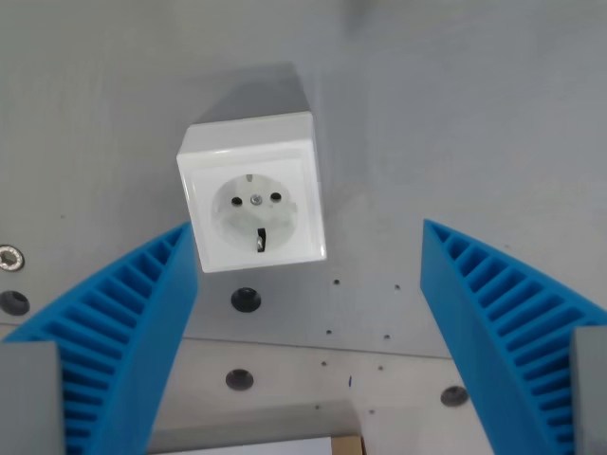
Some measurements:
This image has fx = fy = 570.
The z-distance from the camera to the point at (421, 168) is 307 millimeters.
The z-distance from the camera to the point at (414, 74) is 284 millimeters.
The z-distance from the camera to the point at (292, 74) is 283 millimeters.
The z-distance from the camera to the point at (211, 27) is 273 millimeters.
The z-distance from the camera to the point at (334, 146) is 300 millimeters.
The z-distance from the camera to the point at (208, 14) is 271 millimeters.
